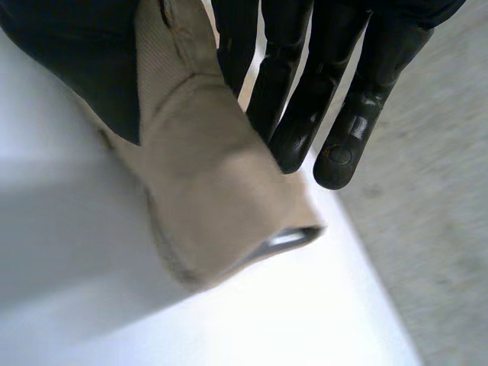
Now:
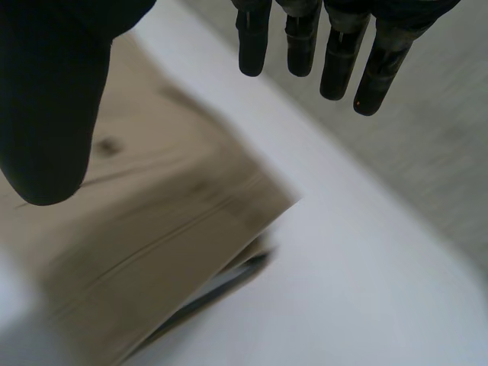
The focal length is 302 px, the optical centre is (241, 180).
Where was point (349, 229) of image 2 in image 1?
[342, 324]
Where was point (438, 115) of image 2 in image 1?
[461, 241]
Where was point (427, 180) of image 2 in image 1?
[428, 298]
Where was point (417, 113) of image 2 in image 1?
[441, 230]
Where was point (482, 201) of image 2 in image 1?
[477, 342]
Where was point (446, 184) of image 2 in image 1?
[445, 310]
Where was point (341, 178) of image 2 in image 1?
[347, 266]
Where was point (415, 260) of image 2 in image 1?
out of view
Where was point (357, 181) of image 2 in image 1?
[360, 273]
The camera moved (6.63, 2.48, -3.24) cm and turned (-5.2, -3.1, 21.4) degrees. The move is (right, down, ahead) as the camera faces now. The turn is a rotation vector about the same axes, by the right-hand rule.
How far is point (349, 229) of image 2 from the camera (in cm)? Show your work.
In image 1: (342, 324)
Lens distortion: small
With the camera's turn undone = (342, 324) rotated by (5.2, 3.1, -21.4) degrees = (397, 247)
Shift in x = 397 - 349 = 48 px
Pixels from centre = 397 - 241 = 156 px
Depth = (focal length × move right - pixels from centre × move ahead) / shift = (302 × 6.63 - 156 × (-3.24)) / 48 = (2002.26 - (-505.44)) / 48 = 2507.7 / 48 = 52.2 cm
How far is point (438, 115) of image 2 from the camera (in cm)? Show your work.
In image 1: (461, 241)
Lens distortion: small
With the camera's turn undone = (461, 241) rotated by (5.2, 3.1, -21.4) degrees = (489, 125)
Shift in x = 489 - 438 = 51 px
Pixels from centre = 489 - 241 = 248 px
Depth = (focal length × move right - pixels from centre × move ahead) / shift = (302 × 6.63 - 248 × (-3.24)) / 51 = (2002.26 - (-803.52)) / 51 = 2805.78 / 51 = 55.0 cm
